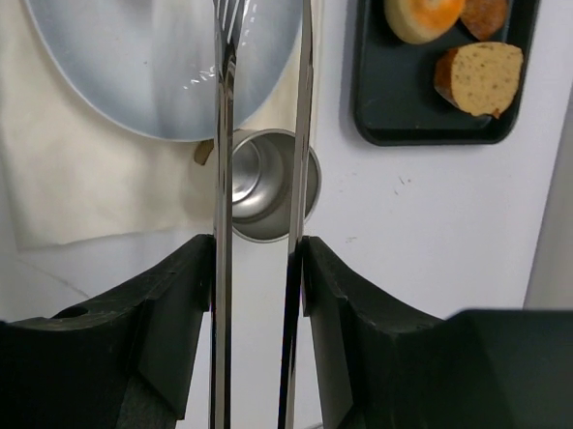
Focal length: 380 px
[request] distance left right from fingers to the tan bread slice at column 477, row 74 (cm)? Use signs: + is right.
[reply] +22.1
[request] Looking down the gripper's axis, how far ahead of the tips is the tan bread slice at column 477, row 74 (cm)?
[reply] 27.3
